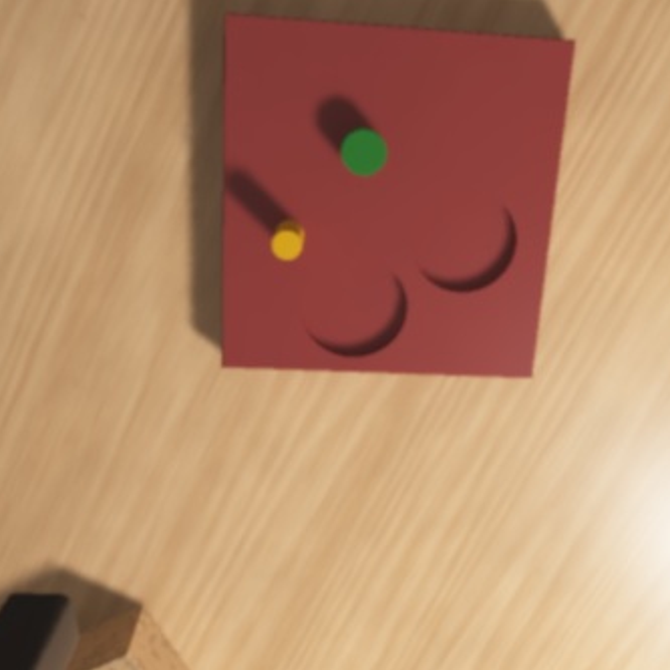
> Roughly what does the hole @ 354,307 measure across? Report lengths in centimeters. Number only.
4
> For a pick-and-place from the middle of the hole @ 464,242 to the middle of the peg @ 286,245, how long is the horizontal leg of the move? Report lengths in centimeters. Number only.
6
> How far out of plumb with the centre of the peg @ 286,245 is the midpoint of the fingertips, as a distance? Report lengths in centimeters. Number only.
3
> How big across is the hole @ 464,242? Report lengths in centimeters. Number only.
4
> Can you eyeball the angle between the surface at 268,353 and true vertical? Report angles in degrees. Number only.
90
